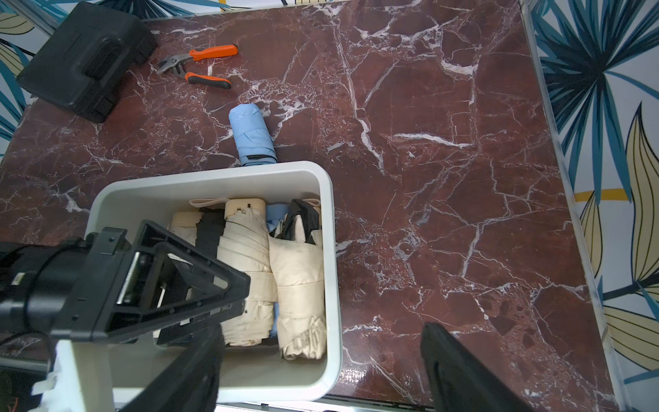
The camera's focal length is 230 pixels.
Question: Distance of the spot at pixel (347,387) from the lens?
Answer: 32.4 cm

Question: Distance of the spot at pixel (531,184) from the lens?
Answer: 36.6 cm

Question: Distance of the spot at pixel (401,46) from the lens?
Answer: 47.0 cm

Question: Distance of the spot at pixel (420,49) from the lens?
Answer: 46.2 cm

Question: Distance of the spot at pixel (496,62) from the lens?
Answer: 43.2 cm

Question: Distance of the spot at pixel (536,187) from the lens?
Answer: 36.4 cm

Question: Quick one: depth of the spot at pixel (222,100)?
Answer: 48.8 cm

